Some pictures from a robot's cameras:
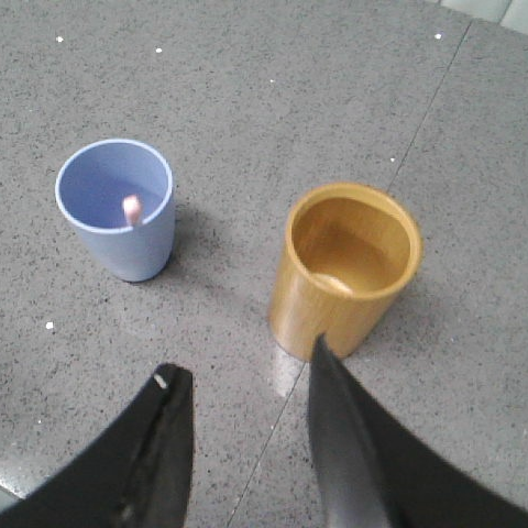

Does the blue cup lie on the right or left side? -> Left.
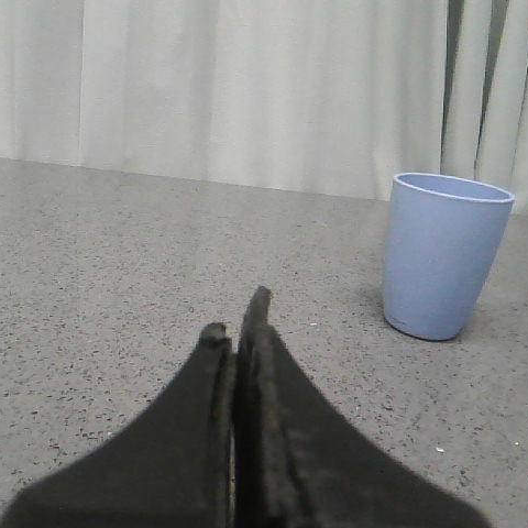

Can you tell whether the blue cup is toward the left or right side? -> Right.
